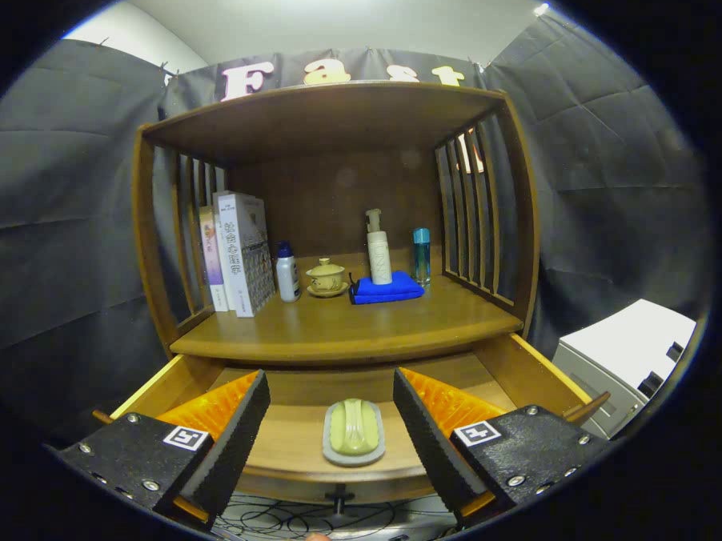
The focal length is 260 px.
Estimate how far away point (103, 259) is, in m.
0.683
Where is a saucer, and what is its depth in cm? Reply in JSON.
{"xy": [317, 294], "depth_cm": 54.0}
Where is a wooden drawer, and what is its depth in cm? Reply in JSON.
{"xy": [495, 367], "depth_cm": 32.5}
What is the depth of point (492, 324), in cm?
31.1
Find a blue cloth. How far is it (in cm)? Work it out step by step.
Pixel: (403, 290)
Edge pixels: (356, 290), (416, 283)
Apparent size = sqrt((416 - 356)^2 + (290 - 283)^2) = 60 px
Actual size ≈ 12.1 cm
Depth = focal length * actual size / apparent size = 260 * 12.1 / 60 = 52.4 cm
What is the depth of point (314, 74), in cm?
103.5
